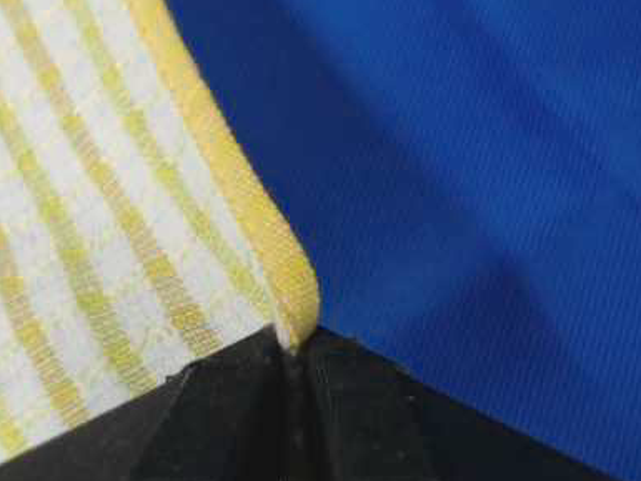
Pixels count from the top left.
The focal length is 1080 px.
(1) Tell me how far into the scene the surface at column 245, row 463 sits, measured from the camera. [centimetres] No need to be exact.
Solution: 10 cm
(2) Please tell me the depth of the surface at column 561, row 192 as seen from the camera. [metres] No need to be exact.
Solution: 0.23 m
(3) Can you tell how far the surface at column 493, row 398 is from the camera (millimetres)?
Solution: 213 mm
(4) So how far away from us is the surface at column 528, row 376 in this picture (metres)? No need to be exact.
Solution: 0.21 m
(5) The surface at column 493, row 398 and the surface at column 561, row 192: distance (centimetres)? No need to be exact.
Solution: 5 cm
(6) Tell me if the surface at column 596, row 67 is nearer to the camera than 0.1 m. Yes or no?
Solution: no
